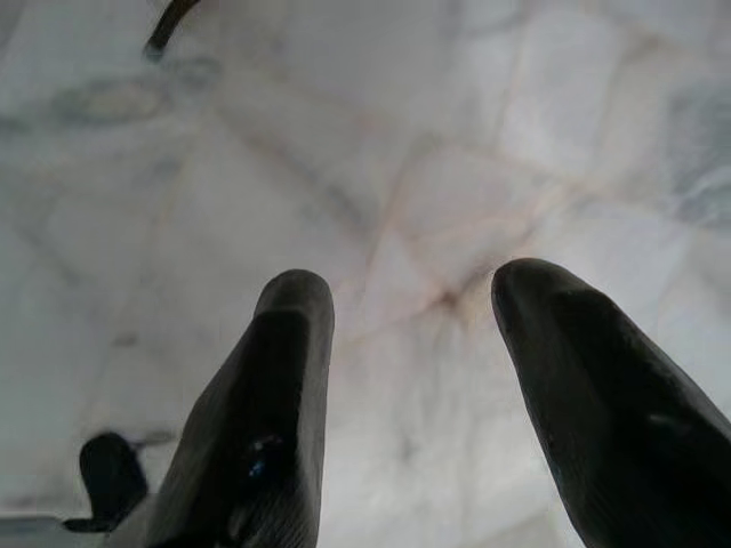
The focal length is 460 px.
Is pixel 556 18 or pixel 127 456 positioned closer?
pixel 127 456

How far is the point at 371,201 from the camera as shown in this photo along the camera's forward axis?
0.663 meters

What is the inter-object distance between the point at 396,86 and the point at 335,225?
240 millimetres

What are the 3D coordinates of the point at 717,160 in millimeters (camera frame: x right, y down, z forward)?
(533, -164, 693)

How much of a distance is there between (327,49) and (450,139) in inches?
10.06

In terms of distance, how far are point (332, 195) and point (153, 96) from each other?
309 mm

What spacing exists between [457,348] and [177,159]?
19.15 inches

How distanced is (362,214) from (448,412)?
0.303 m

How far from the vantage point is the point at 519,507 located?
627 millimetres

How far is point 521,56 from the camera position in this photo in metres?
0.712

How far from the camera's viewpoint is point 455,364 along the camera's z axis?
643 millimetres

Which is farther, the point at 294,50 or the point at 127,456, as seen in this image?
the point at 294,50

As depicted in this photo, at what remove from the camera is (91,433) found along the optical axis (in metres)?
0.633

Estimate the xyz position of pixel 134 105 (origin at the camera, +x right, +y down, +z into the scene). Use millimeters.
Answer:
(-346, -244, 685)

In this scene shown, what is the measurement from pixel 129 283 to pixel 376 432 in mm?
407

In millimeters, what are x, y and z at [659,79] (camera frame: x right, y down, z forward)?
(481, -310, 749)

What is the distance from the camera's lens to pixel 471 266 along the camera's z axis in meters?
0.652

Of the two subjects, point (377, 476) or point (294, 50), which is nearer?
point (377, 476)

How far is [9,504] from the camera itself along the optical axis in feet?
2.059

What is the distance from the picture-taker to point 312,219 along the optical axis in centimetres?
66.1

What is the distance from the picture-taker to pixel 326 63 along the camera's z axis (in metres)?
0.727
